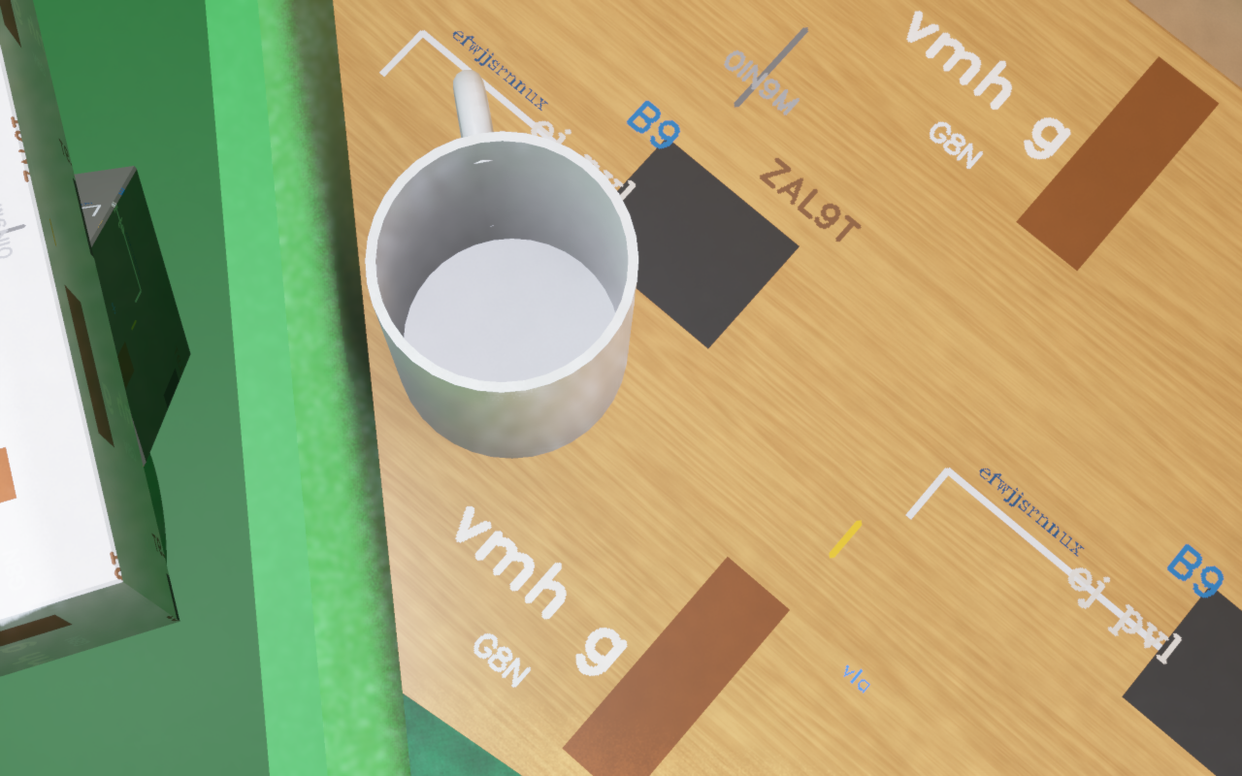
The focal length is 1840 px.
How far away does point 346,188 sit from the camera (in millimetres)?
632

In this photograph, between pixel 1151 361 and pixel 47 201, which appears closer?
pixel 47 201

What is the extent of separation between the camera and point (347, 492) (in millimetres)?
509

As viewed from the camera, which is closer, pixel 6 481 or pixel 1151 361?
pixel 6 481

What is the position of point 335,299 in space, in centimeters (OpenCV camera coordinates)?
(-8.4, -2.6, 54.0)

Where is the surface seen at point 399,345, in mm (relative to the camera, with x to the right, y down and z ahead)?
(-65, -12, 541)

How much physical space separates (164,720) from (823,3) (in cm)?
34.4

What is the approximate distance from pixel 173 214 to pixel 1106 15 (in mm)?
347

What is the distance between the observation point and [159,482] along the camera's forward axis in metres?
0.62

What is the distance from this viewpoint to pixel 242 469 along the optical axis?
0.63 m

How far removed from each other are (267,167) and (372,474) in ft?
0.62

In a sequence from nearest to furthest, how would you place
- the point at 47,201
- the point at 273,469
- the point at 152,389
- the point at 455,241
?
the point at 273,469 → the point at 47,201 → the point at 152,389 → the point at 455,241

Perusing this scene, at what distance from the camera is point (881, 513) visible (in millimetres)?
634

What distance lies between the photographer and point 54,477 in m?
0.43

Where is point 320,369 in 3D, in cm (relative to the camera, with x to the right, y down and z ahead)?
(-7.8, -0.5, 47.6)

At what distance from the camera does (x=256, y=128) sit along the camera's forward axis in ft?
1.40

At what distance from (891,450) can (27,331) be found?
310 millimetres

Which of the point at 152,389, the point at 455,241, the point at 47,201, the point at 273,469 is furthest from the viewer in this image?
the point at 455,241

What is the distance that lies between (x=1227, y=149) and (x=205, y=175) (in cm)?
36.8

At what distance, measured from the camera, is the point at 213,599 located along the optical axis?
61.6 cm

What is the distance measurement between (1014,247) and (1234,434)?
10.0 centimetres

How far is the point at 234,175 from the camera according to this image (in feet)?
1.39
